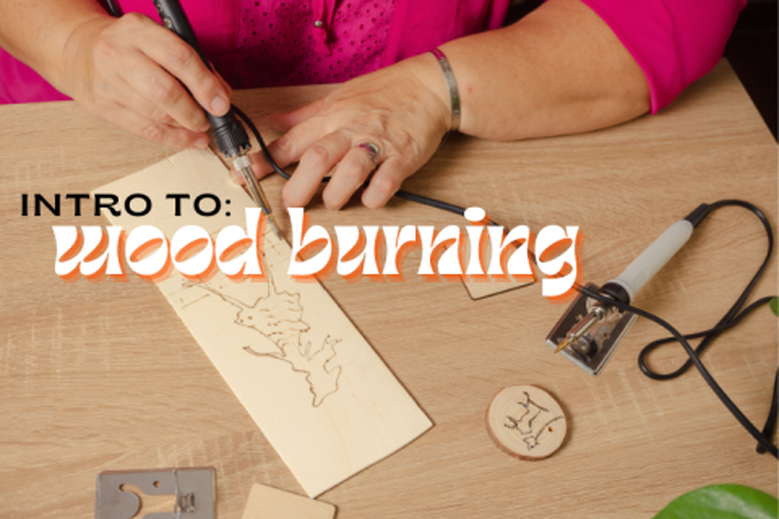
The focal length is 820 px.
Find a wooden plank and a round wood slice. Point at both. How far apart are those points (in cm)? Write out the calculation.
Wooden plank: at (278, 338), depth ≈ 57.0 cm
Round wood slice: at (526, 422), depth ≈ 55.4 cm
Offset across the image ≈ 18.0 cm
Depth offset = 57.0 − 55.4 = 1.6 cm
Total distance = √(offset across the image² + depth offset²) = √(18.0² + 1.6²) = 18.1 cm
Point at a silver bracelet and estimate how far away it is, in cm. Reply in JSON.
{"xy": [450, 86], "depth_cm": 68.2}
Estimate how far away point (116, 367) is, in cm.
54.7
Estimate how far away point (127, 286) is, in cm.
57.8
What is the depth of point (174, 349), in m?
0.557
